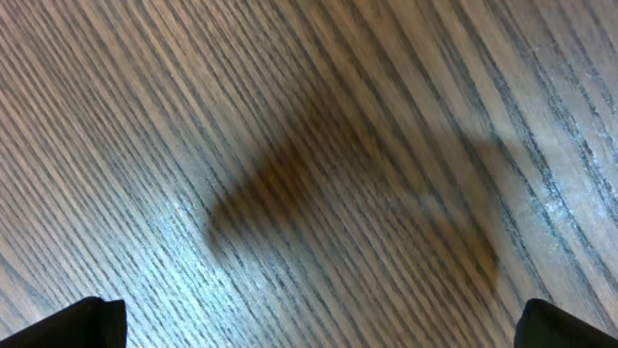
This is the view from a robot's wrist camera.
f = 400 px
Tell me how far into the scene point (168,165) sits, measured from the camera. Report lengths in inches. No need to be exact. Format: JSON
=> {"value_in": 5}
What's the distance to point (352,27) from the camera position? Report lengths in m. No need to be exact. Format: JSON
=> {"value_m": 0.10}
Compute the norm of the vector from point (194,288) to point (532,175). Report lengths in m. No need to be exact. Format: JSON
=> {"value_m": 0.10}
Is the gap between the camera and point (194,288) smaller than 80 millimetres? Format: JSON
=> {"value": false}
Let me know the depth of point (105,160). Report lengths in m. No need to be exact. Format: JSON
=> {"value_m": 0.12}
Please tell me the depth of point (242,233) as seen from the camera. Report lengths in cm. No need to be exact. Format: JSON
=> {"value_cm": 12}
